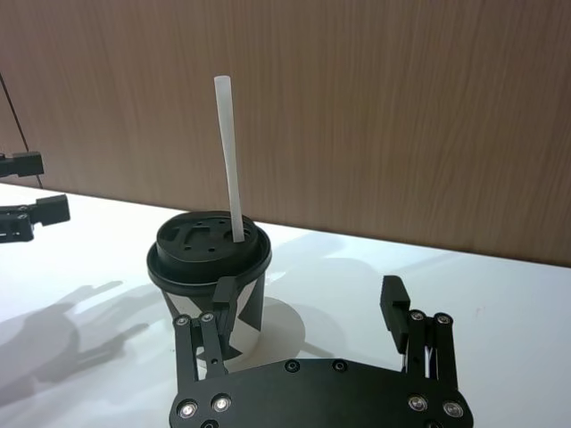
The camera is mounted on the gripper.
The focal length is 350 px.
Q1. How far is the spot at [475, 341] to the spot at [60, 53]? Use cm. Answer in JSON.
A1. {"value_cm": 59.5}

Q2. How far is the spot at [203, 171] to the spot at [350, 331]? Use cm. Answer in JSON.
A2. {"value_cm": 29.2}

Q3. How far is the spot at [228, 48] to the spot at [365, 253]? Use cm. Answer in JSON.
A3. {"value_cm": 28.3}

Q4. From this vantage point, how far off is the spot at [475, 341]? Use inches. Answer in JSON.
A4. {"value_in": 11.8}

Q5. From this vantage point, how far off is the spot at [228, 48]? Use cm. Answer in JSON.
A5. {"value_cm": 39.3}

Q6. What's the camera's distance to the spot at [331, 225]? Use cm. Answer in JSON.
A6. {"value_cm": 46.0}

